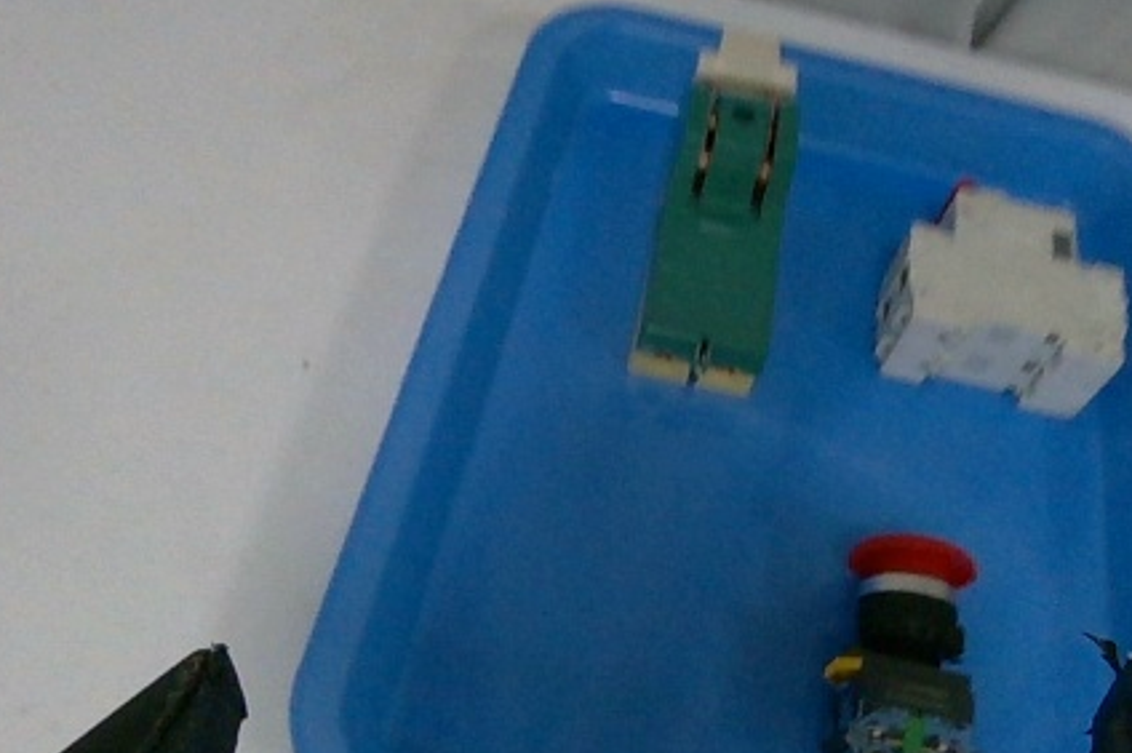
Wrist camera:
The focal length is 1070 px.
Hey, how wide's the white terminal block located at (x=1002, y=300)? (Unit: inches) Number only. 3.2
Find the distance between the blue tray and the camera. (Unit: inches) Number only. 12.5
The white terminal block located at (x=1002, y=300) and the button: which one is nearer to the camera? button
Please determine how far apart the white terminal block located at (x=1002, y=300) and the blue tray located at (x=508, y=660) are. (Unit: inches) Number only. 8.0
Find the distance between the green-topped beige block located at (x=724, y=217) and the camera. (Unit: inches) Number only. 14.6
